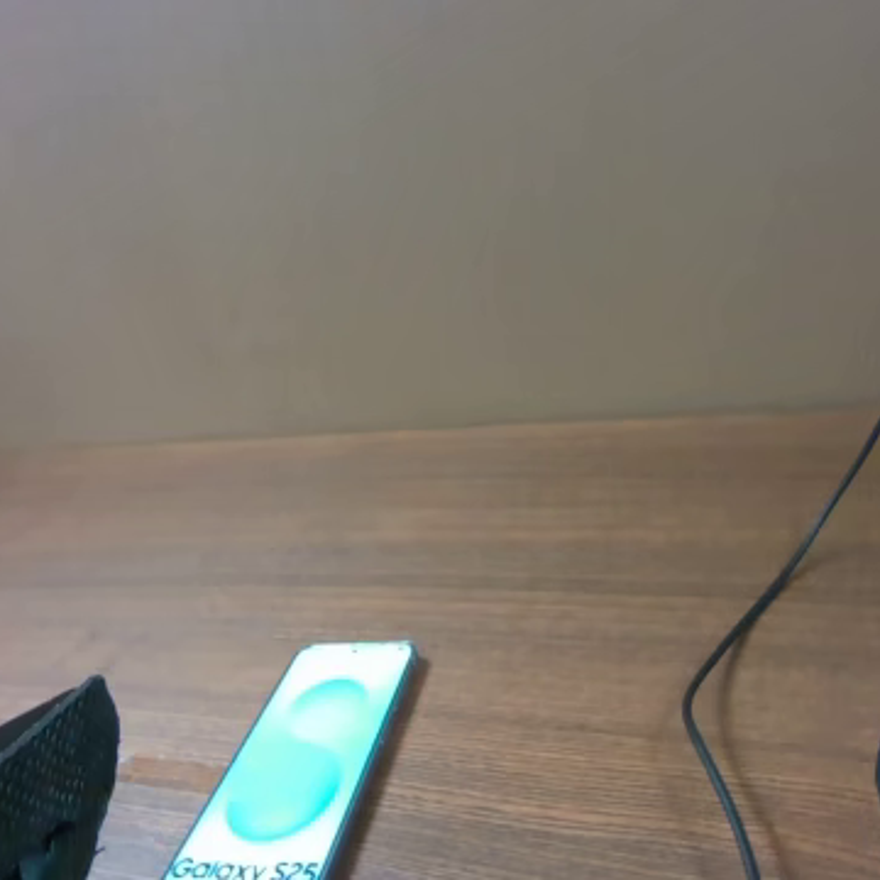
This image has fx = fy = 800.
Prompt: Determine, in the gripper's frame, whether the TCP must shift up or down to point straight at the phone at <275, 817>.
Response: down

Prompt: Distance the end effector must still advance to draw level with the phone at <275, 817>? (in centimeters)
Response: ~15.6cm

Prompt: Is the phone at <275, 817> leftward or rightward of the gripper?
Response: left

